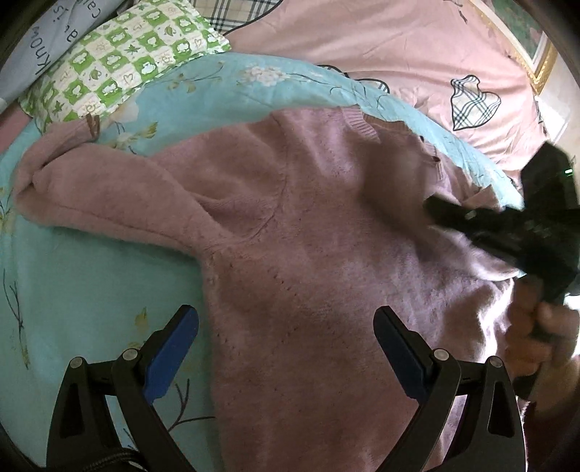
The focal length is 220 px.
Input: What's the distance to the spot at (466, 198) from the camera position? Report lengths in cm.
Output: 29.7
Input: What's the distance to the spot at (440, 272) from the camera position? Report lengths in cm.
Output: 19.8
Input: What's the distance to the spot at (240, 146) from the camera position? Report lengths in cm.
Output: 20.7
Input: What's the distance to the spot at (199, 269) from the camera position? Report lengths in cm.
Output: 15.1
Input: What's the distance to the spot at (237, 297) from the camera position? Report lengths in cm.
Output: 12.7
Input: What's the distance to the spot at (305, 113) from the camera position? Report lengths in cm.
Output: 24.2
